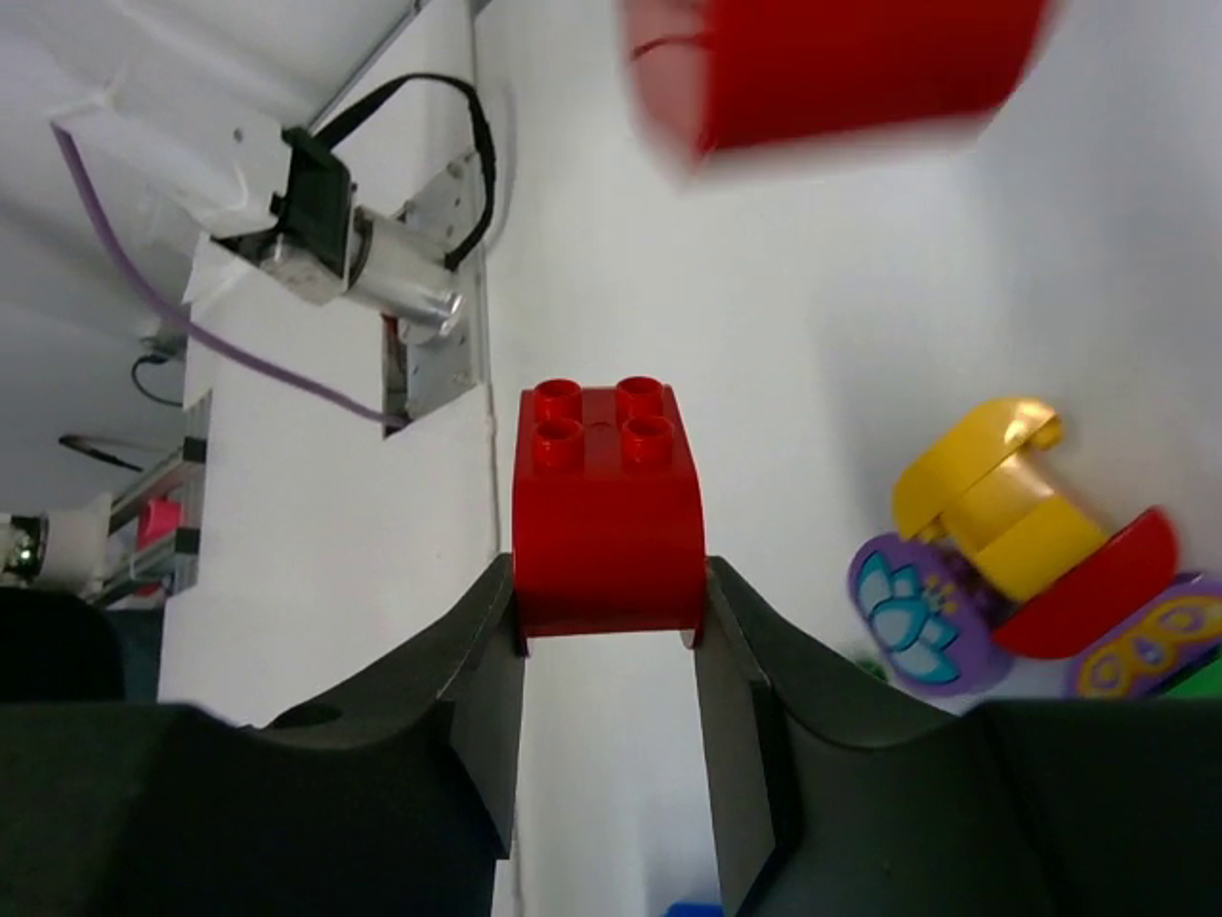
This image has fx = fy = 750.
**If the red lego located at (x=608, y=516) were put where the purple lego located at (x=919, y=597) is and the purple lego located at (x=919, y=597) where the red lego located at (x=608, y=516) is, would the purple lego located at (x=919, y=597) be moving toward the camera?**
yes

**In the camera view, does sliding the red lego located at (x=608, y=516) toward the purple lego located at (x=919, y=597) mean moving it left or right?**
right

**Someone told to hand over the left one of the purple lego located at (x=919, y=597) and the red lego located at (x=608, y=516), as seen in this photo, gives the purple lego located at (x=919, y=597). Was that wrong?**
yes

